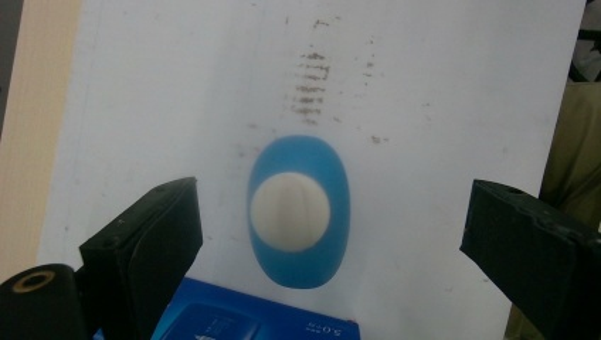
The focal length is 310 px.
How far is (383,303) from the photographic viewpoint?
306 mm

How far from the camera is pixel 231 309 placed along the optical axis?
28.9 cm

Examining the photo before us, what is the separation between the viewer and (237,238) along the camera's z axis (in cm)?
32.0

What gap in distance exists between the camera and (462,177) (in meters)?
0.298

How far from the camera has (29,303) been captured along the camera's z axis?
0.177 ft

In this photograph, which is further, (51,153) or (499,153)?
(51,153)

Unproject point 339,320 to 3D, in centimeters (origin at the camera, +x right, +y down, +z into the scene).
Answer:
(4.0, 15.1, 30.5)

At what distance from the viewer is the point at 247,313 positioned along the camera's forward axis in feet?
0.944

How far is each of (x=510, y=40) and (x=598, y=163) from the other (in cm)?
24.4

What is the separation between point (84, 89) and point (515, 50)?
17.63 inches

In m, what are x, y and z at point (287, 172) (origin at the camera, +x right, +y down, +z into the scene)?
(-0.005, 0.001, 0.124)

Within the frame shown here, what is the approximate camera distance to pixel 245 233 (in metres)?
0.319

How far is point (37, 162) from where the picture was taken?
343mm

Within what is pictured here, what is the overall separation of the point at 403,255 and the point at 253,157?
0.591ft

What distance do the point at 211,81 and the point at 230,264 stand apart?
0.633 feet

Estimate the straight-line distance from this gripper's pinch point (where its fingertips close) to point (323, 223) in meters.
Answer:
0.019

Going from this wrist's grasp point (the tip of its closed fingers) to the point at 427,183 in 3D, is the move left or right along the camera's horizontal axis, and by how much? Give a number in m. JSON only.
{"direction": "right", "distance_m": 0.115}

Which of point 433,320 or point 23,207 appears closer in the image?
point 433,320

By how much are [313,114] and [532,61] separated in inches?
8.43

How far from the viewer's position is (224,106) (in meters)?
0.320

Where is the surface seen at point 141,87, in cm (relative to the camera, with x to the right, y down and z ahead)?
(-17.1, -8.9, 33.0)

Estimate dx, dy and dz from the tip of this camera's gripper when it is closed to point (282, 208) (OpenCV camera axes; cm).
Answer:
(-1.7, 0.9, 0.9)

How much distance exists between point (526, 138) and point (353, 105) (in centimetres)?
16.8

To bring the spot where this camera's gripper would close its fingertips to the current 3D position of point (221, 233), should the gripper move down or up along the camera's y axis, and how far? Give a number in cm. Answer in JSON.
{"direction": "down", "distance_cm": 6.0}

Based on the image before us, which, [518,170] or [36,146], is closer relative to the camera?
[518,170]
